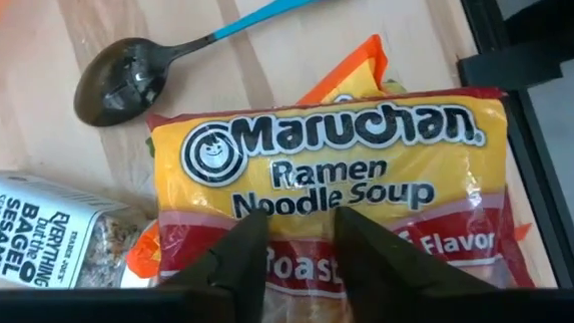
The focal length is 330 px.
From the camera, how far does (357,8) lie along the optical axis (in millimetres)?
199

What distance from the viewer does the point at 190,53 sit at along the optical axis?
0.19 m

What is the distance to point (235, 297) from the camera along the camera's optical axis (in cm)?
5.5

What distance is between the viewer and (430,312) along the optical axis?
5.4 centimetres

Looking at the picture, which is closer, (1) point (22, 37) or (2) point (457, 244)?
(2) point (457, 244)

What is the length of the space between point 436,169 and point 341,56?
117 millimetres

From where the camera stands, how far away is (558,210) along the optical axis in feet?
0.67

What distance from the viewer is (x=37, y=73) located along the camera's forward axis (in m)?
0.19

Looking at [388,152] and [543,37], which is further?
[543,37]

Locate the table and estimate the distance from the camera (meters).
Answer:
(13, 92), 0.185 meters

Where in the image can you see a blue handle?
(289, 2)

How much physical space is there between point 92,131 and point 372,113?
16.5cm

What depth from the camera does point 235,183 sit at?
0.338 ft

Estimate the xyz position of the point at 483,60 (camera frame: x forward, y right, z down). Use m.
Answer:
(0.199, 0.118, -0.061)

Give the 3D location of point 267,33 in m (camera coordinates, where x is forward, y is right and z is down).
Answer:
(0.195, -0.012, -0.077)

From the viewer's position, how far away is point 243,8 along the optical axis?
0.20m

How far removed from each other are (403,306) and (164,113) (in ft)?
0.55

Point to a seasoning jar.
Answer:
[29, 237]

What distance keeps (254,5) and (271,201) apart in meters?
0.14

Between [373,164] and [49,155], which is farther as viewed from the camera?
[49,155]
